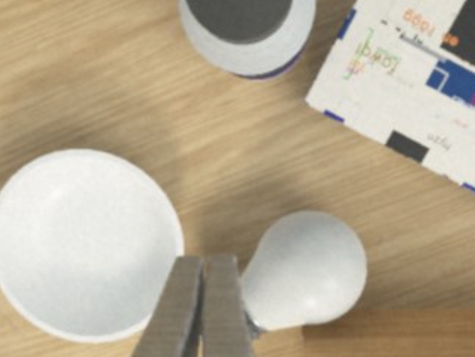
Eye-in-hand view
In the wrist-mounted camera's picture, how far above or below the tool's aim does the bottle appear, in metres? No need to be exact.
0.06 m up
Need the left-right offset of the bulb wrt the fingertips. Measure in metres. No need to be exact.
0.03 m right
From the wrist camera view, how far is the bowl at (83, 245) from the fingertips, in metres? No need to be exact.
Approx. 0.15 m
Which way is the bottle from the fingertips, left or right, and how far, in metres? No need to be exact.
0.01 m right
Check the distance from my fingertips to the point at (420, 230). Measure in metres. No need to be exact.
Approx. 0.15 m
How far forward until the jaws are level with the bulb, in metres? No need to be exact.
Approx. 0.07 m
